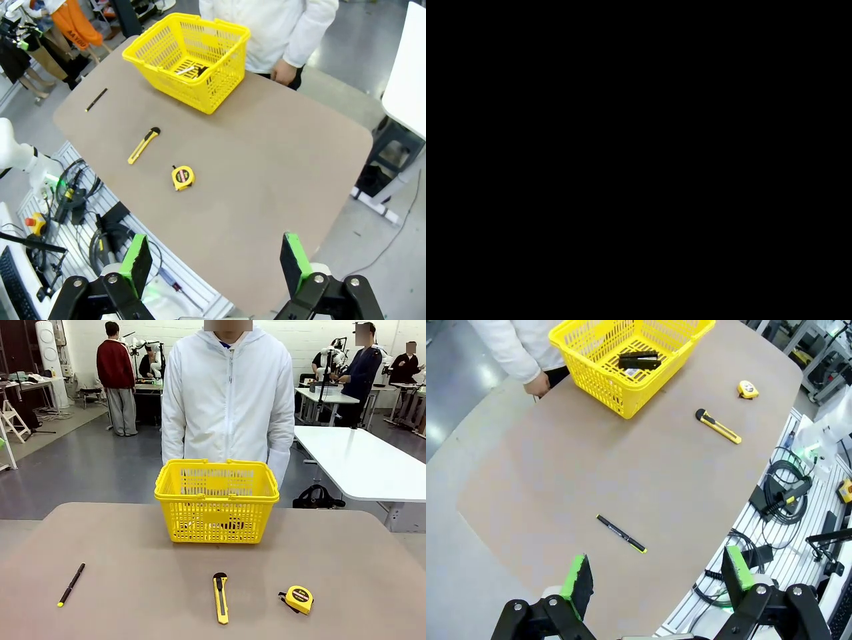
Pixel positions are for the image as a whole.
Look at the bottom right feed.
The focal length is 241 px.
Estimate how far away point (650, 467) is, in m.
0.57
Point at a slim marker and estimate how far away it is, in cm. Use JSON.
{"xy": [621, 534], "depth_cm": 51.8}
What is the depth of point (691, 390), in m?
0.65
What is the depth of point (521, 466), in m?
0.54
